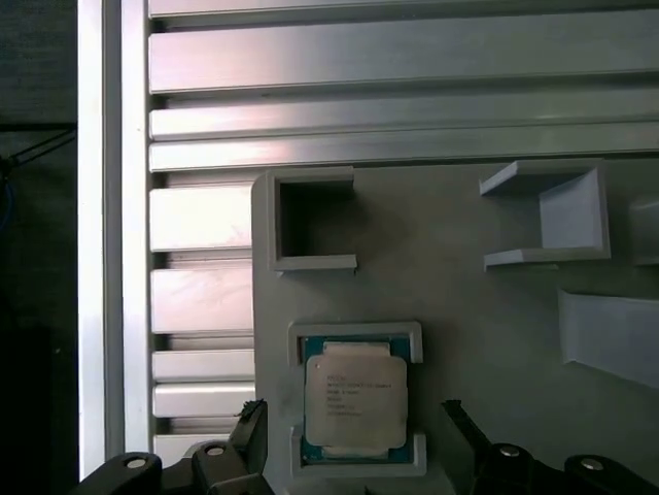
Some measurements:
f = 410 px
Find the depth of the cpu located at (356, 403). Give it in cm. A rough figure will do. ~17 cm.
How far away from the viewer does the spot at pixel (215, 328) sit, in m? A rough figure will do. ~0.20 m.
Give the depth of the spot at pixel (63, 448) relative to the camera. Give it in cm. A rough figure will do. ~102 cm.
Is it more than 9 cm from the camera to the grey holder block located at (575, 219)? Yes.
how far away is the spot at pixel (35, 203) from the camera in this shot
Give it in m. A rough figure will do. ~1.07 m.
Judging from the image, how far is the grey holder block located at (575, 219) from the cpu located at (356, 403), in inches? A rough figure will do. ~5 in.
